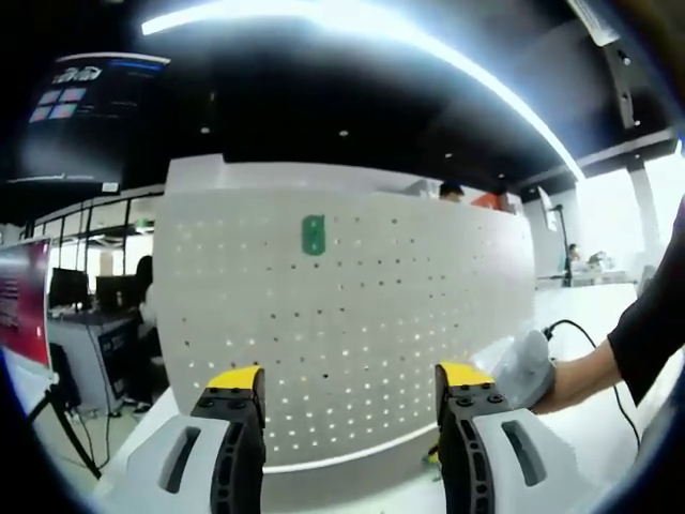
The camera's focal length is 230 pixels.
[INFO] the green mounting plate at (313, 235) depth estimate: 24.8 centimeters.
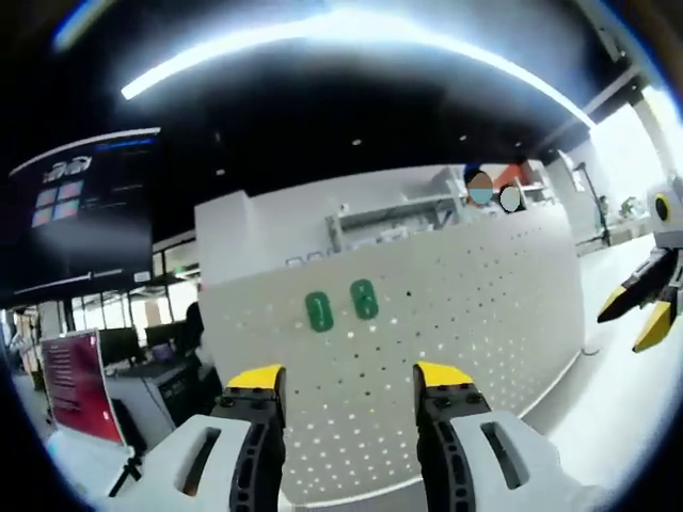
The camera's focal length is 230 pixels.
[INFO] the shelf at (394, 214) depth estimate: 263.9 centimeters.
